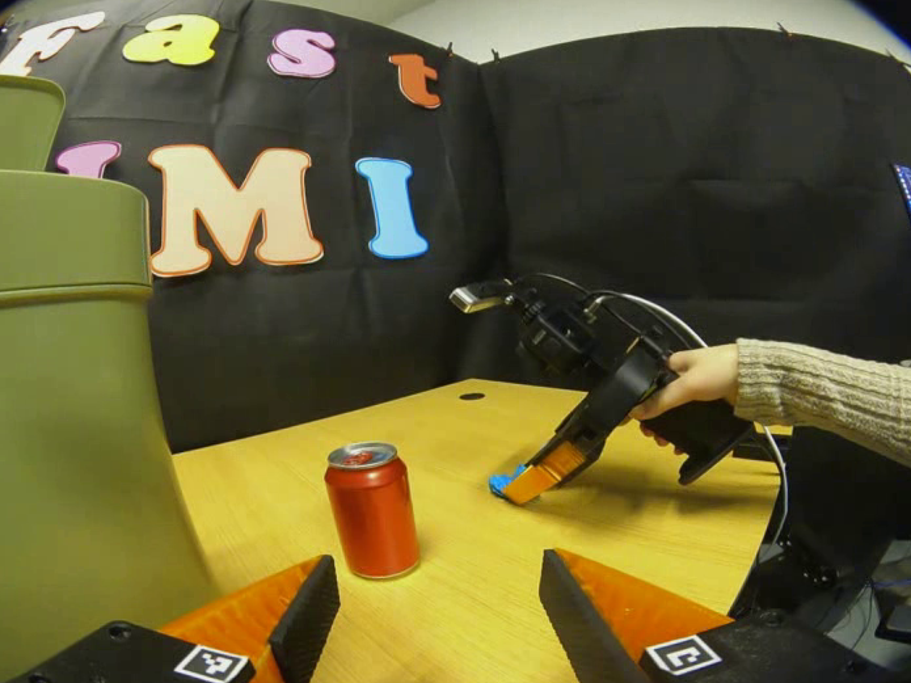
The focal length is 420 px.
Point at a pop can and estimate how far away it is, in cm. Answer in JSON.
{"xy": [374, 513], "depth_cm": 25.2}
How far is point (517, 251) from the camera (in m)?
1.022
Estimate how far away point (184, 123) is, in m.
0.536
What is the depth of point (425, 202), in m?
0.909
